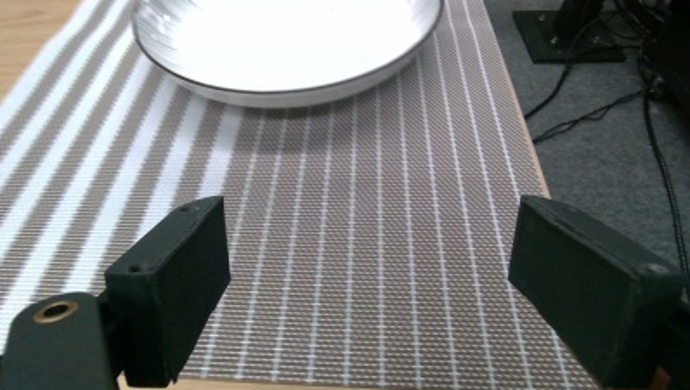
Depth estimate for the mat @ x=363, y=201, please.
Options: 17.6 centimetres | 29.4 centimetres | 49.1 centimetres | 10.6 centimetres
17.6 centimetres
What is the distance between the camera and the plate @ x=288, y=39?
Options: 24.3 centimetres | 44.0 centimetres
24.3 centimetres
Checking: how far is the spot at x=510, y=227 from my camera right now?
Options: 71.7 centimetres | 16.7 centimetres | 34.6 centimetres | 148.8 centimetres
16.7 centimetres
